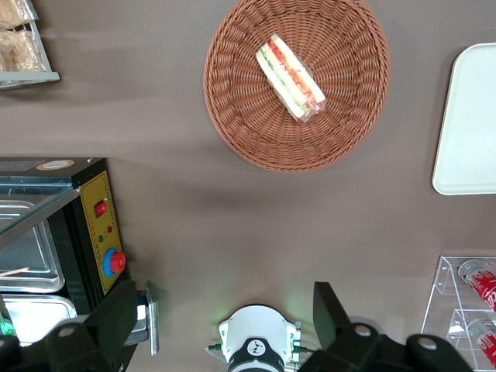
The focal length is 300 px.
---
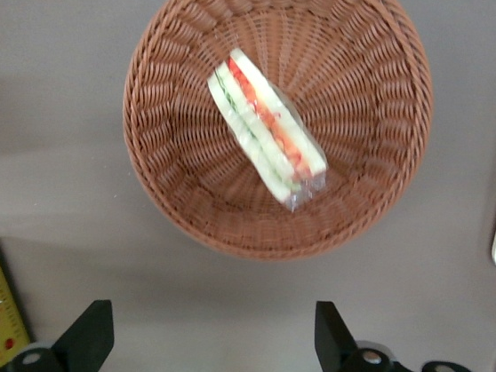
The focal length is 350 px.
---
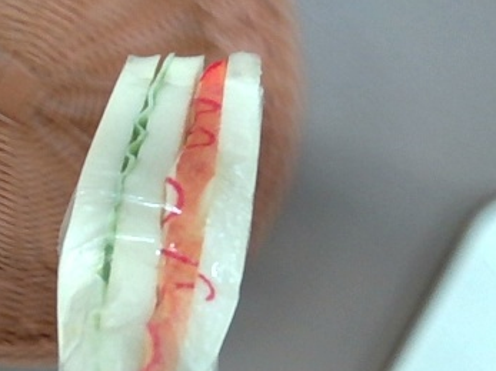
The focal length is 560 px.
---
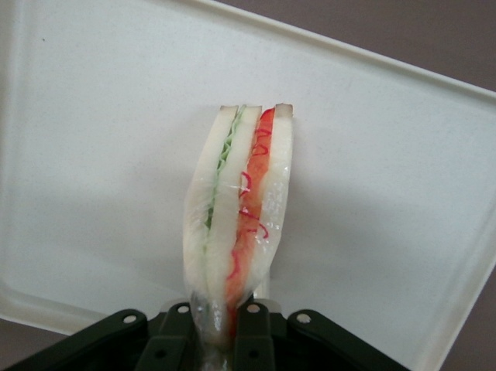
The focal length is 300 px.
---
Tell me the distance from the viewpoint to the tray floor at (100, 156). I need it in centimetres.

21.8 centimetres

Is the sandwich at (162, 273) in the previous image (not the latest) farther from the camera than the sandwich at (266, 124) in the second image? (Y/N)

N

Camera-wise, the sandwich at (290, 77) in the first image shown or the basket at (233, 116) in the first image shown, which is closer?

the sandwich

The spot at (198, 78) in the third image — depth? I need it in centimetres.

17.8 centimetres

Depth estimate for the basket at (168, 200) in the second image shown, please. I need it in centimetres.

36.8 centimetres

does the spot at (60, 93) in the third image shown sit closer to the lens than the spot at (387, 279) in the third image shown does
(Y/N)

Y

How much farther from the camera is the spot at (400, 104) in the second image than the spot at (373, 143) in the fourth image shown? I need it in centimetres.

12.5 centimetres

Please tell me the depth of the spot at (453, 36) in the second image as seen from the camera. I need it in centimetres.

35.1 centimetres

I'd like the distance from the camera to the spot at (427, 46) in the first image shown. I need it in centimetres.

49.6 centimetres

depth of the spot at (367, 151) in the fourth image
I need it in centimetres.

21.3 centimetres

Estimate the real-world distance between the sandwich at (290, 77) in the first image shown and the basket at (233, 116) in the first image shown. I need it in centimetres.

13.5 centimetres

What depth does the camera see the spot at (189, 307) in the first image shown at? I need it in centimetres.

73.7 centimetres

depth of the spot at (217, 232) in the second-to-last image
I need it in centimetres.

13.8 centimetres

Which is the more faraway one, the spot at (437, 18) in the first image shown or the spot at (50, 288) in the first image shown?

the spot at (50, 288) in the first image shown

